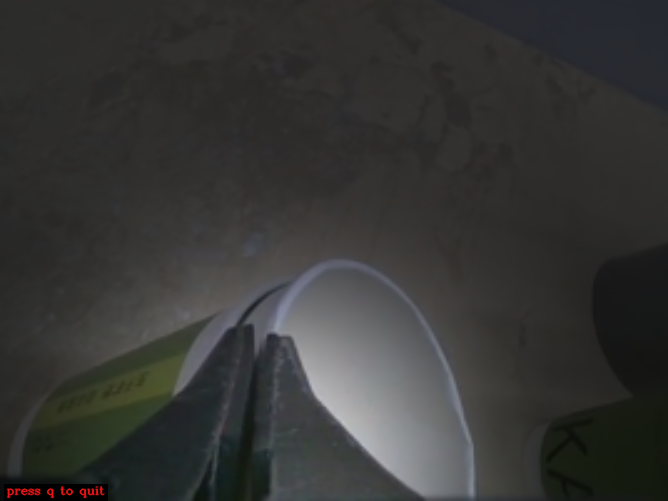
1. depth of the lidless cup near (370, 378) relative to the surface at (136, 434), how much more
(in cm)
10.5
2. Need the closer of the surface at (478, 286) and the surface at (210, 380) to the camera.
surface at (210, 380)
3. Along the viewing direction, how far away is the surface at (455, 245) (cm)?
42.0
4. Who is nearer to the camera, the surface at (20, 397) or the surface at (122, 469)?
surface at (122, 469)
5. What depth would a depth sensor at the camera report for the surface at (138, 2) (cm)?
33.8
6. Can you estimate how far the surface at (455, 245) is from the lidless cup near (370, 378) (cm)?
23.4
